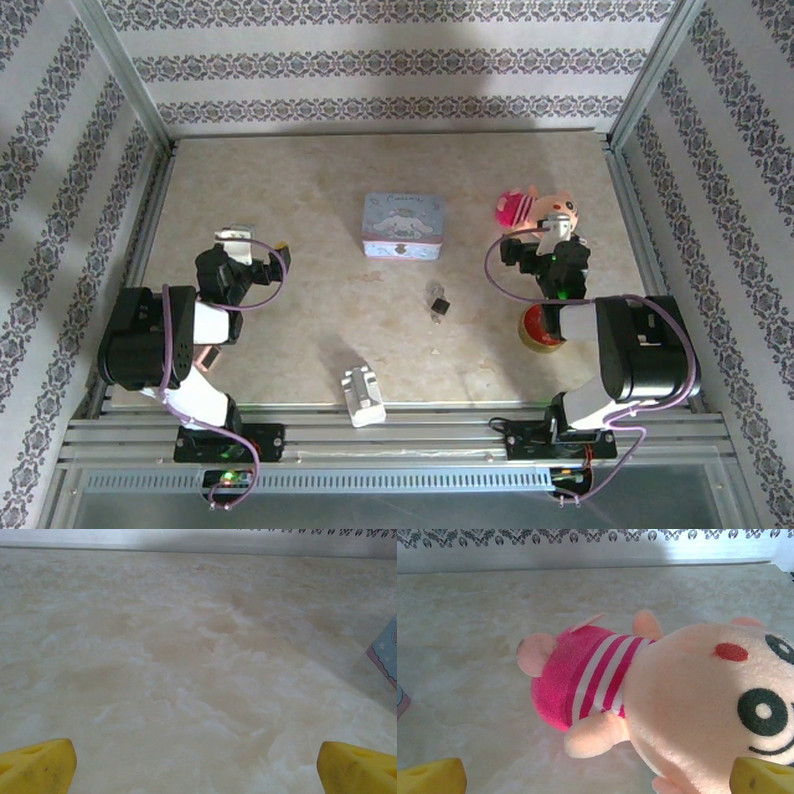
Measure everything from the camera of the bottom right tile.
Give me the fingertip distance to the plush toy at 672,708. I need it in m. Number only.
0.055
